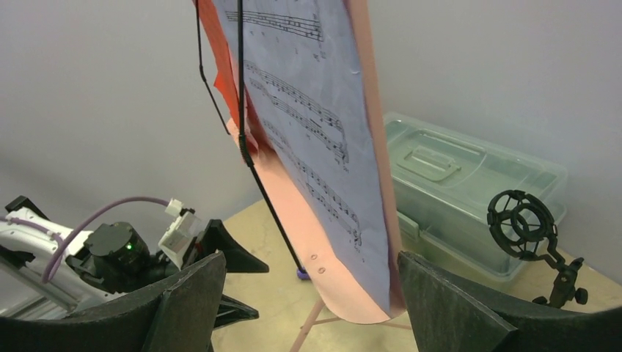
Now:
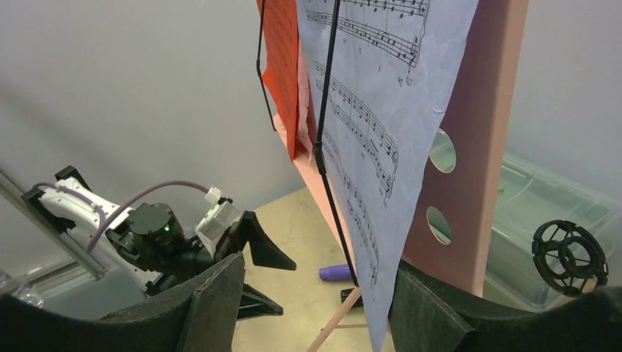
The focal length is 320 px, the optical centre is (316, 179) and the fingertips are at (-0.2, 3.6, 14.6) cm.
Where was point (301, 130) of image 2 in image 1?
[246, 130]
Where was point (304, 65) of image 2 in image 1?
[235, 65]
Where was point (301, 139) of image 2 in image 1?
[250, 140]
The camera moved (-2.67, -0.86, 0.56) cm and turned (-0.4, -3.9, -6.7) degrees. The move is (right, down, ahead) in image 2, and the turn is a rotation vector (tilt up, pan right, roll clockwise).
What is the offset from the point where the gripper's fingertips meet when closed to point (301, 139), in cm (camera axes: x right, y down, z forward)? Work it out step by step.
Match in image 1: (250, 140)
Lens distortion: small
Corrected for the turn = (250, 140) rotated by (0.4, 3.9, 6.7) degrees = (277, 132)
Parallax in x = 277 − 301 = -24 px
Pixels from centre = 277 − 316 = -39 px
Depth = (focal length × move right − pixels from centre × move ahead) / parallax = (320 × (-2.67) − (-39) × 0.56) / (-24) = (-854.4 − (-21.84)) / (-24) = -832.56 / (-24) = 34.7 cm
Right of the camera = (x − centre x) × depth / focal length = (301 − 316) × 34.7 / 320 = -1.6 cm
Down from the camera = (y − centre y) × depth / focal length = (139 − 179) × 34.7 / 320 = -4.3 cm
Offset = (right, down, depth) − fingertips = (-1.6, -4.3, 34.7) − (-0.2, 3.6, 14.6) = (-1.4, -7.9, 20.1) cm
Is that point where the fingertips would close? no
